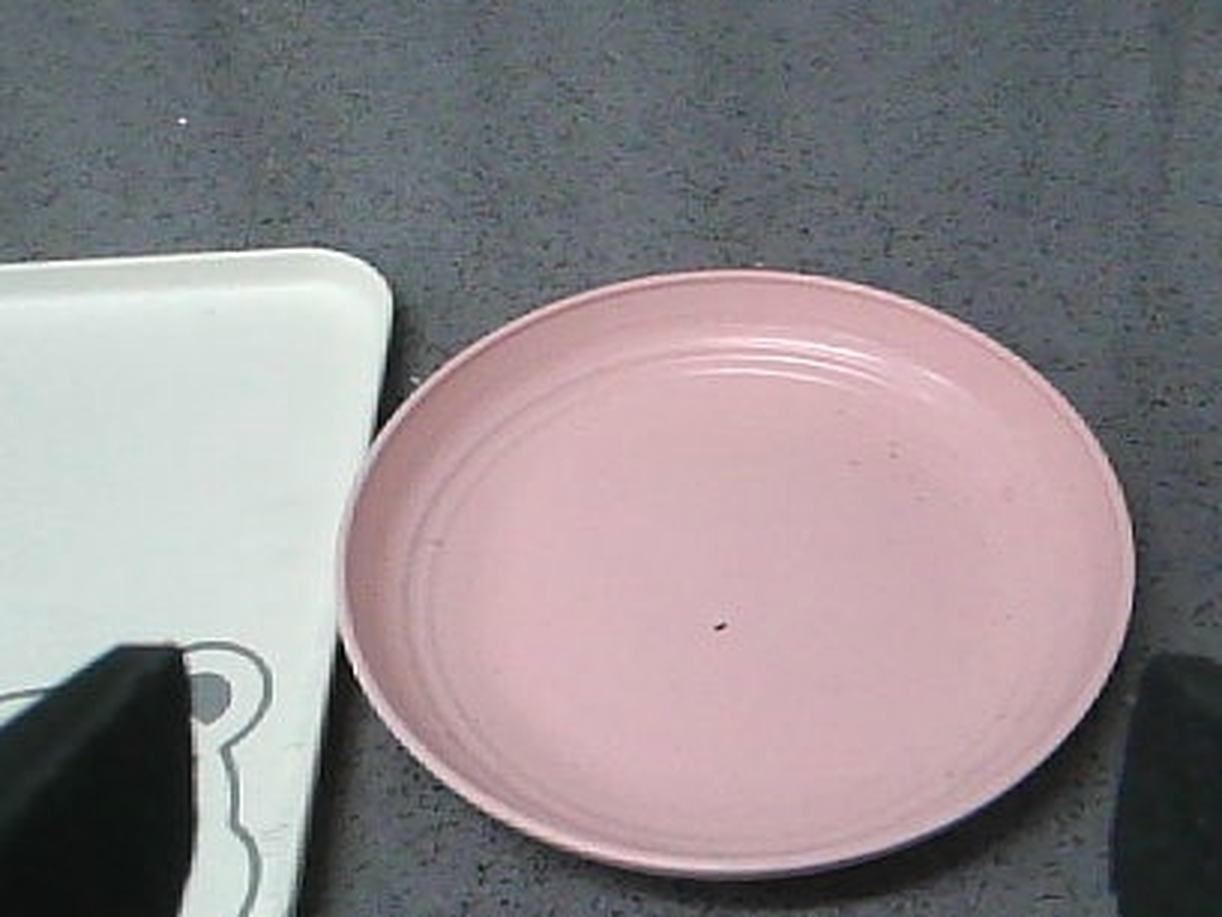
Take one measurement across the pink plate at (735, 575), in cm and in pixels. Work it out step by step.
Physical span ~ 19.0 cm
Edge pixels: (342, 575), (1130, 575)
Span in pixels = 1130 - 342 = 788 px
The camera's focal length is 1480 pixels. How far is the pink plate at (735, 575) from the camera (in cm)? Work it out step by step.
Depth = focal length * physical span / span in pixels = 1480 * 19.0 / 788 = 35.7 cm
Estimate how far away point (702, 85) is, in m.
0.587
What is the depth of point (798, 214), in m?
0.517
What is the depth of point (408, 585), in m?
0.376
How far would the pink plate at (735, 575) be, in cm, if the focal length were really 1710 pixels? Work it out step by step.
Depth = focal length * physical span / span in pixels = 1710 * 19.0 / 788 = 41.2 cm
